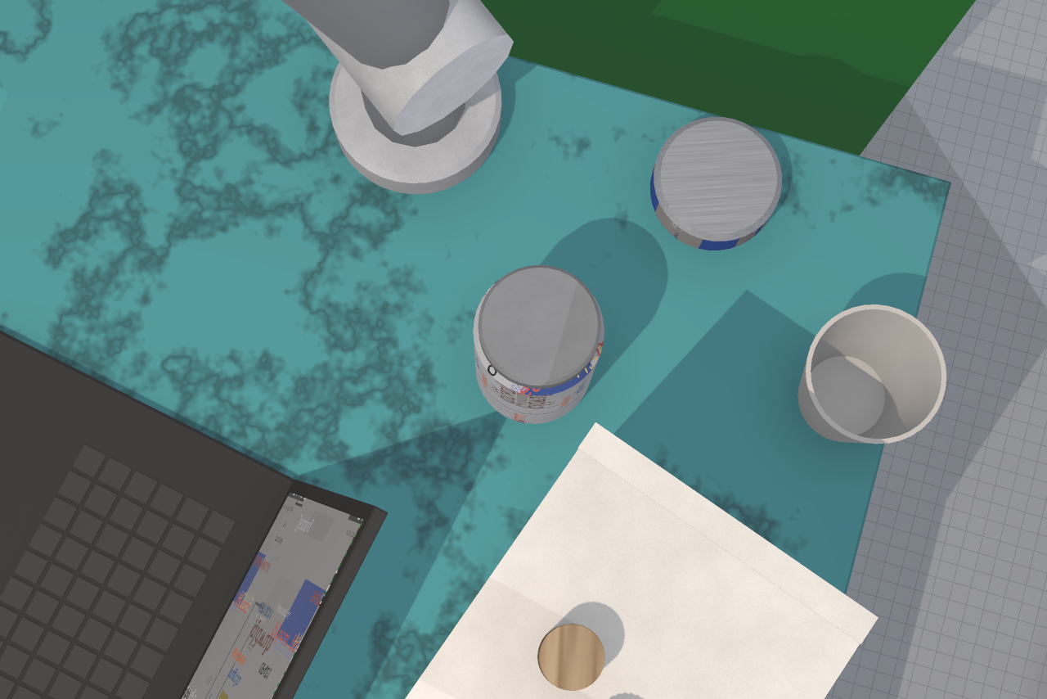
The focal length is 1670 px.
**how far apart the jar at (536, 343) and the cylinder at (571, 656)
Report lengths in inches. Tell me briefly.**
approx 10.0 inches

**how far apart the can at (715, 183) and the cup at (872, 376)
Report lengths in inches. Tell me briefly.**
approx 6.5 inches

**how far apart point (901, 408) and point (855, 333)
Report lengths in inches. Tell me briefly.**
approx 2.2 inches

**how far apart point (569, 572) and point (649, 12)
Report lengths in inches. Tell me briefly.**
approx 33.5 inches

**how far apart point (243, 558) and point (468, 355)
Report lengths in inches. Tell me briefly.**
approx 7.8 inches

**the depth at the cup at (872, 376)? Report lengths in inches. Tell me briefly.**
About 43.7 inches from the camera.

